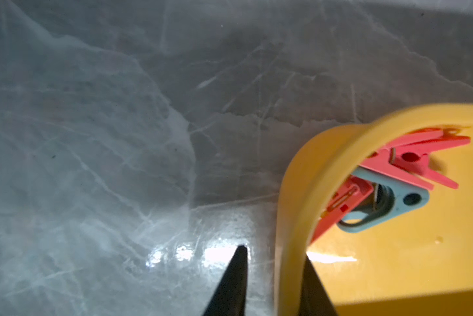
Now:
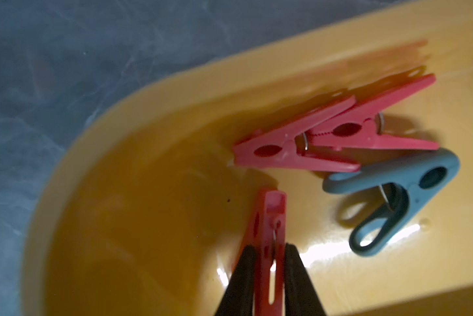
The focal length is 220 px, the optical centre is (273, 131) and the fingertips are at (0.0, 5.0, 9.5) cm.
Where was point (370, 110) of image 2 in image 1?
[427, 148]
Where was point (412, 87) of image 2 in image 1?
[454, 144]
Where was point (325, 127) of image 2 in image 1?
[399, 150]
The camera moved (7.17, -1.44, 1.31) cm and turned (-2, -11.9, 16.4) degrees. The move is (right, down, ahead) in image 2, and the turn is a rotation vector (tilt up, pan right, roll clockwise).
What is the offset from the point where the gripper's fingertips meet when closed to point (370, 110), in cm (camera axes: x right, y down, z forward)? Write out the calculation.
In image 1: (427, 148)
Lens distortion: small
With the camera's turn undone = (427, 148) rotated by (2, 11.9, -16.4) degrees = (505, 83)
Parallax in x = 505 − 370 = 135 px
Pixels from centre = 505 − 273 = 232 px
Depth = (focal length × move right − pixels from centre × move ahead) / parallax = (220 × 7.17 − 232 × 1.31) / 135 = (1577.4 − 303.92) / 135 = 1273.48 / 135 = 9.4 cm
Right of the camera = (x − centre x) × depth / focal length = (370 − 273) × 9.4 / 220 = 4.1 cm
Down from the camera = (y − centre y) × depth / focal length = (110 − 131) × 9.4 / 220 = -0.9 cm
From the fingertips = (right, down, depth) − fingertips = (4.1, -0.9, 9.4) − (0.0, 5.0, 9.5) = (4.1, -5.9, -0.1) cm
Would closing now pinch that exact spot? no
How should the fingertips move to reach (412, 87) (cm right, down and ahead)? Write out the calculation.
In image 1: (454, 144)
Lens distortion: small
With the camera's turn undone = (454, 144) rotated by (2, 11.9, -16.4) degrees = (542, 67)
Parallax in x = 542 − 412 = 130 px
Pixels from centre = 542 − 273 = 269 px
Depth = (focal length × move right − pixels from centre × move ahead) / parallax = (220 × 7.17 − 269 × 1.31) / 130 = (1577.4 − 352.39) / 130 = 1225.01 / 130 = 9.4 cm
Right of the camera = (x − centre x) × depth / focal length = (412 − 273) × 9.4 / 220 = 5.9 cm
Down from the camera = (y − centre y) × depth / focal length = (87 − 131) × 9.4 / 220 = -1.9 cm
From the fingertips = (right, down, depth) − fingertips = (5.9, -1.9, 9.4) − (0.0, 5.0, 9.5) = (5.9, -6.9, -0.1) cm
Would closing now pinch that exact spot? no
